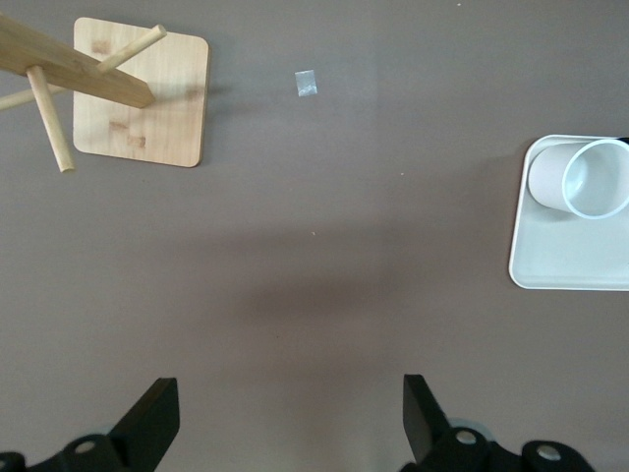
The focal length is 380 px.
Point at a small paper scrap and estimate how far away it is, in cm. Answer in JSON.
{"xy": [307, 84], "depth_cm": 48.8}
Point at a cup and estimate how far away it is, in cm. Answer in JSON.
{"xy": [582, 177], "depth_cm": 53.4}
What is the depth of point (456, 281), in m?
0.556
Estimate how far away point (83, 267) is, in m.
0.526
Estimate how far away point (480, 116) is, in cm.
50.7
